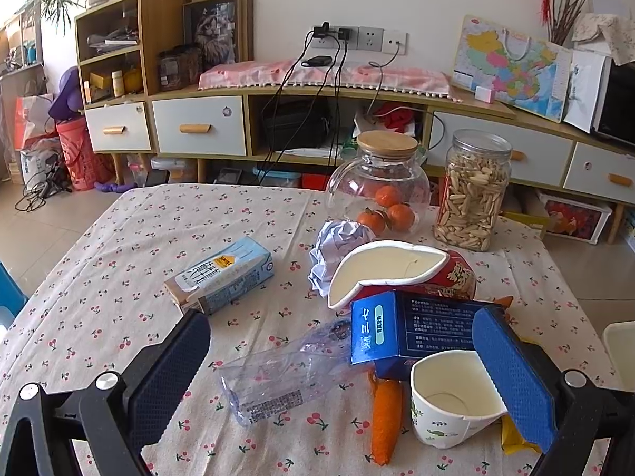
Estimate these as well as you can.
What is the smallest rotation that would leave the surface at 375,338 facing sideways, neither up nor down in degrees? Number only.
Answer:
55
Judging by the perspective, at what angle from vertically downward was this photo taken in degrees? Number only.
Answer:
54
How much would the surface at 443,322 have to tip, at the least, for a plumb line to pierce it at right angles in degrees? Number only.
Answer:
17
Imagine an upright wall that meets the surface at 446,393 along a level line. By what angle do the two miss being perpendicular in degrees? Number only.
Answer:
52
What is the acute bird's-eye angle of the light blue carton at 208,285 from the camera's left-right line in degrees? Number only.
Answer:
44
